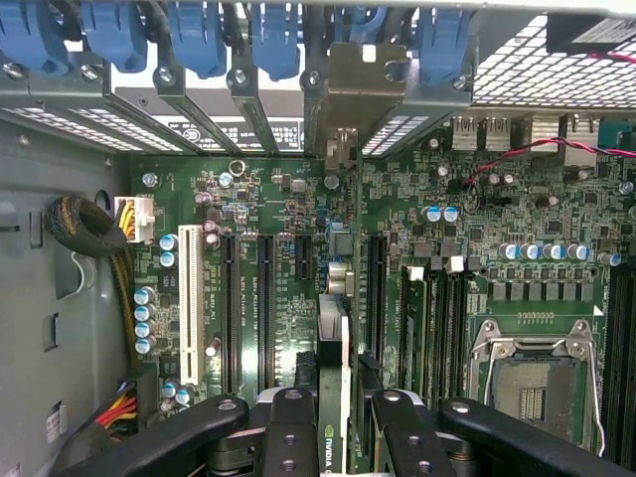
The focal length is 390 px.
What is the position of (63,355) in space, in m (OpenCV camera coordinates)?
(-0.110, 0.049, 0.167)

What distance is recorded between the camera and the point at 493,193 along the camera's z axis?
0.220m

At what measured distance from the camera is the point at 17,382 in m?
0.142

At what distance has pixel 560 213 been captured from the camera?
0.734 ft

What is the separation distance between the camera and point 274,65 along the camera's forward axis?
10.0cm

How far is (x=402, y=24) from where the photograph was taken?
0.337 feet

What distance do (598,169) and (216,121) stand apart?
8.46 inches

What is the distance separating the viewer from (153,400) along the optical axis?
21.0 cm

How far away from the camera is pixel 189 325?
21.1 cm

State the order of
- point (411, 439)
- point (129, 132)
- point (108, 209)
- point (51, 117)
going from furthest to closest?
point (108, 209) → point (129, 132) → point (51, 117) → point (411, 439)

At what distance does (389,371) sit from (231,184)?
0.139m

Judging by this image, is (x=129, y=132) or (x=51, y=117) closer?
(x=51, y=117)

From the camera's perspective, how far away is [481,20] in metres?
0.099

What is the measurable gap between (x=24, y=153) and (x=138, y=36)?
80 millimetres

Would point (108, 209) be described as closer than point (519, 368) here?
Yes

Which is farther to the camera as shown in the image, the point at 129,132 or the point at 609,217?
the point at 609,217

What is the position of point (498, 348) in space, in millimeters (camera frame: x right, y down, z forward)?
(105, 61, 226)

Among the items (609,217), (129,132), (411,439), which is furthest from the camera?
(609,217)

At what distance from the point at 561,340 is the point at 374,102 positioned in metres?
0.198

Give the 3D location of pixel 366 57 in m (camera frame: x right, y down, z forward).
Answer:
(0.013, -0.050, 0.105)

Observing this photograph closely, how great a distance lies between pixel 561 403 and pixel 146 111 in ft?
0.872

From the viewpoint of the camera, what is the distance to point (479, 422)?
91 mm
